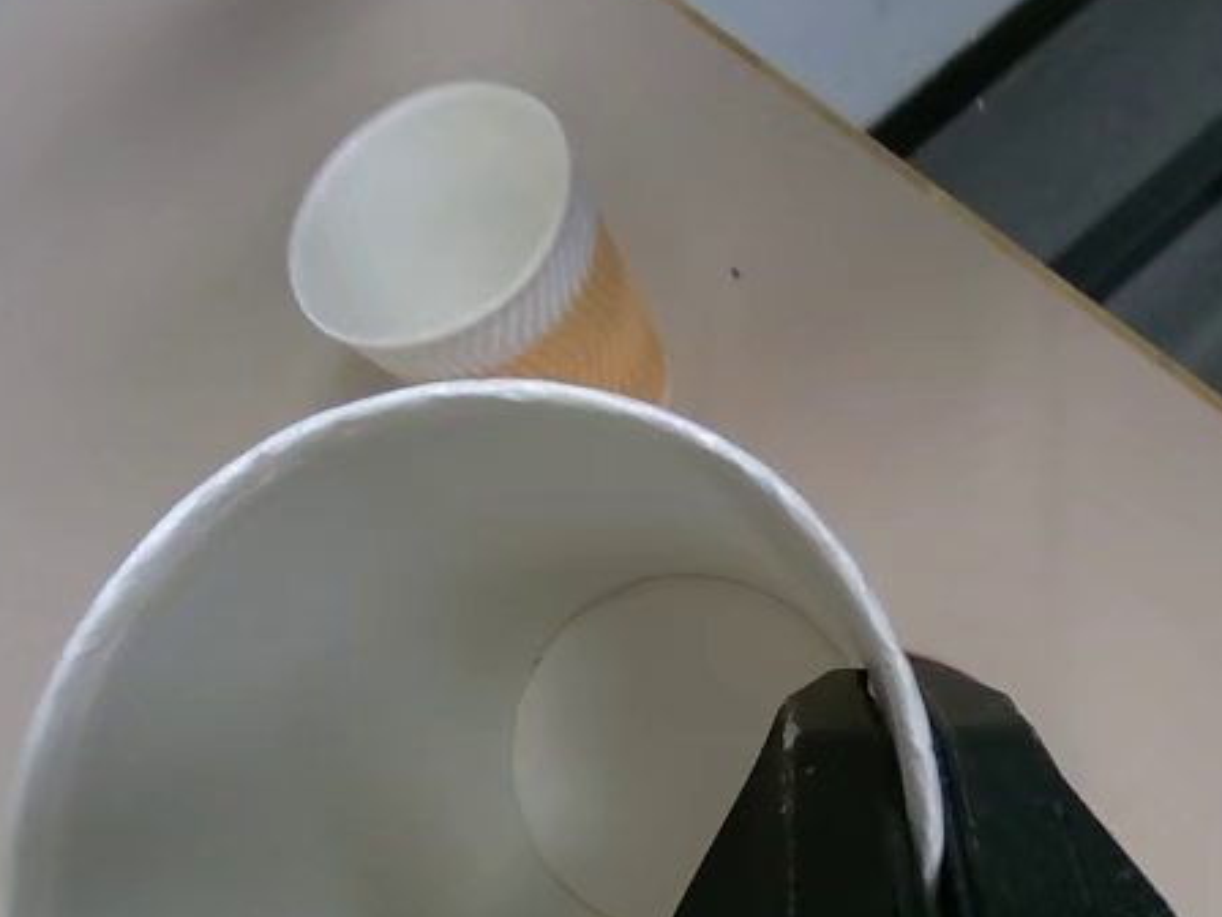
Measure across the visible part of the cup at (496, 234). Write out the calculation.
True size ~ 7.4 cm
Edges: (294, 217), (615, 245)
Apparent size = sqrt((615 - 294)**2 + (245 - 217)**2) = 322 px
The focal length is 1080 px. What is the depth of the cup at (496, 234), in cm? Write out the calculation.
Depth = focal length * true size / apparent size = 1080 * 7.4 / 322 = 24.8 cm
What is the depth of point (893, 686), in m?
0.075
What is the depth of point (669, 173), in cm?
33.1
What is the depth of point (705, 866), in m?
0.066
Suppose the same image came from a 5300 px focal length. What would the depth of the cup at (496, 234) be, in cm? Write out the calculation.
Depth = focal length * true size / apparent size = 5300 * 7.4 / 322 = 121.8 cm
